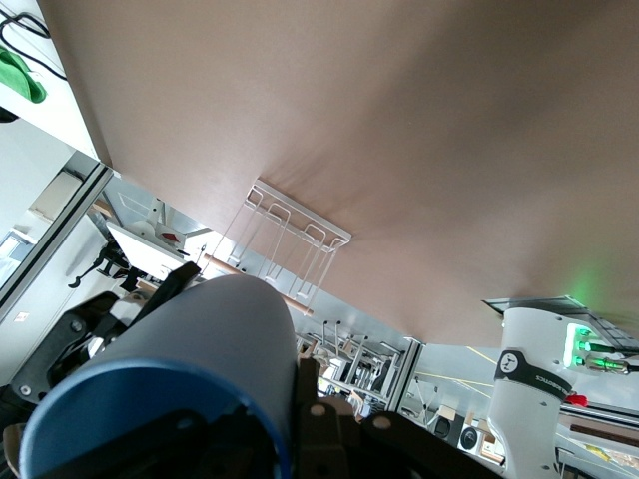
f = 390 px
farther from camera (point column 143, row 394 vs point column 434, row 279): Point column 434, row 279
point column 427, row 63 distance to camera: 37cm
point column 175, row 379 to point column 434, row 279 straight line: 73cm
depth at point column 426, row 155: 49cm
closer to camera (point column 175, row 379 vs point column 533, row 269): Point column 175, row 379
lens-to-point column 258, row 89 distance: 52cm
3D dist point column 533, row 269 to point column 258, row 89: 51cm
